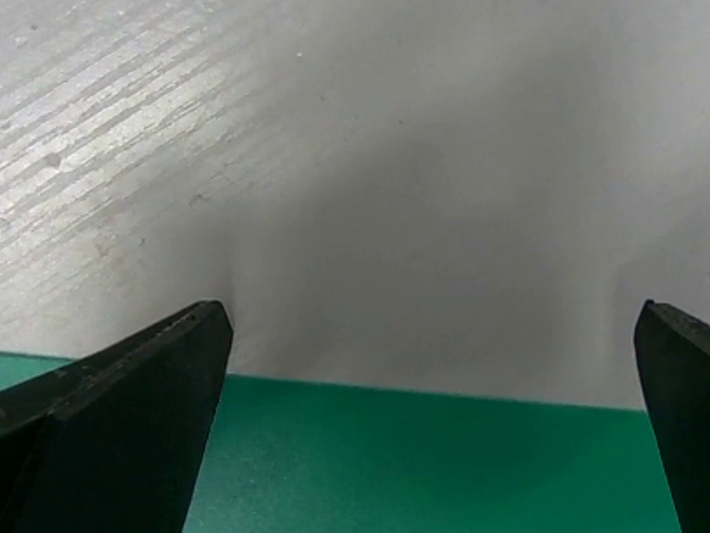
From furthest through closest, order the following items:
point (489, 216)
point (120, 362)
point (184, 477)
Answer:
point (489, 216) > point (184, 477) > point (120, 362)

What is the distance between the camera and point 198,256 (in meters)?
0.15

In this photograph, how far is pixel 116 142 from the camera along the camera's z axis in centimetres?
14.5

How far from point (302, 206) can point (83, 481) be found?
0.07m

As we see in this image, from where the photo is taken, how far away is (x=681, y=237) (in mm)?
160

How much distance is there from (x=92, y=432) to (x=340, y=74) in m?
0.09

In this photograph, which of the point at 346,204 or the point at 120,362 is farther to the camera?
the point at 346,204

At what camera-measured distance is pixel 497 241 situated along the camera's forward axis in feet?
0.52

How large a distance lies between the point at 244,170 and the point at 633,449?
0.385 feet

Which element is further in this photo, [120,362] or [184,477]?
[184,477]

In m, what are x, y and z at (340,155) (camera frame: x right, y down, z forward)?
(-0.003, -0.024, 0.149)

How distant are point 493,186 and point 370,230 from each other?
0.03 meters

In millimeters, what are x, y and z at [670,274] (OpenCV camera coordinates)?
(77, 2, 162)

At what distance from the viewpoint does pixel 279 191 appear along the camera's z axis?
15.0 centimetres

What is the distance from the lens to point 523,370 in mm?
165

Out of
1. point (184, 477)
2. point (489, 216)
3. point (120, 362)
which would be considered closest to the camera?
point (120, 362)

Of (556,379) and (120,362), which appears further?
(556,379)

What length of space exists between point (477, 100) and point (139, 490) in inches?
3.93

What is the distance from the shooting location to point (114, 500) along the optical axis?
0.11 m

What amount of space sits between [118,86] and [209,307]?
0.05 metres

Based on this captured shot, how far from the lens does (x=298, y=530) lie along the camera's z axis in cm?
16.6

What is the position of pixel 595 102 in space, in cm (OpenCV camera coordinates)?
(5.5, -3.7, 15.1)

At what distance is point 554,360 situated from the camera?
16.5 cm
